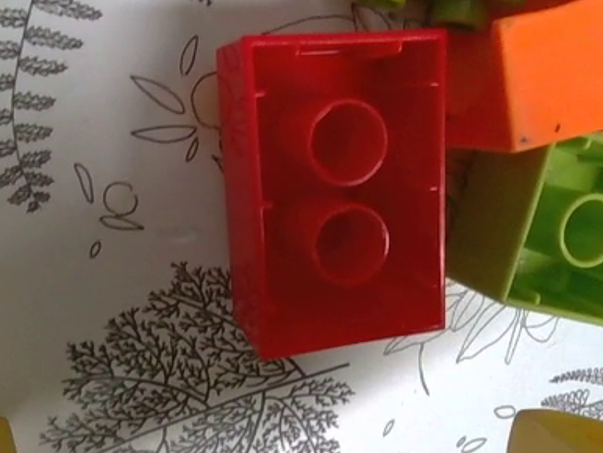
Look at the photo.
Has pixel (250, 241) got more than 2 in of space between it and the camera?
yes
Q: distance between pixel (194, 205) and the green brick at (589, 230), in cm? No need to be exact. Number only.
7
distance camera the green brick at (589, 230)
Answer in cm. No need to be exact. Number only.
12
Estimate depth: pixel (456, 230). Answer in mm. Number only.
121
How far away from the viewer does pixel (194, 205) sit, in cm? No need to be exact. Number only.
11
